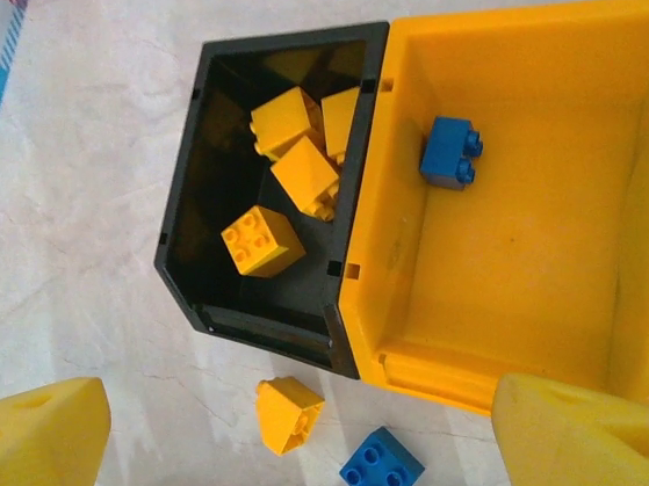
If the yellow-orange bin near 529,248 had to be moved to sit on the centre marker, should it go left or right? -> left
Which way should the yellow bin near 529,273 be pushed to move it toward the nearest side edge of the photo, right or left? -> right
